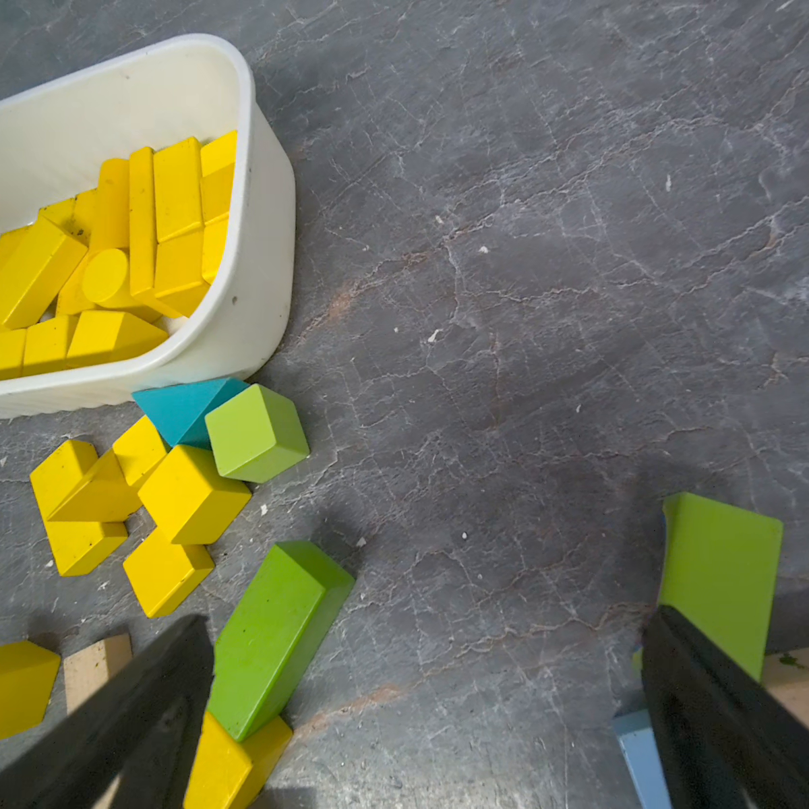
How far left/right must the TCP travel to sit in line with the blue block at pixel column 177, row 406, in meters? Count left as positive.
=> 0.115
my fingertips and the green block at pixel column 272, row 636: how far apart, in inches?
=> 4.1
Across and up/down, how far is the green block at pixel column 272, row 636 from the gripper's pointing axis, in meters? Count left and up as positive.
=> (0.058, -0.069)
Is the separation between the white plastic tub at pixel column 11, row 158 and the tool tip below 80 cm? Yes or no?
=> Yes.
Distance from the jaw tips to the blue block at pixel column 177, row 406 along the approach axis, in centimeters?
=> 12.3
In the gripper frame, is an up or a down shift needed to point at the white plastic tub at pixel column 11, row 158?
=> up
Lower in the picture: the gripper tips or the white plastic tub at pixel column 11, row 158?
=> The gripper tips.
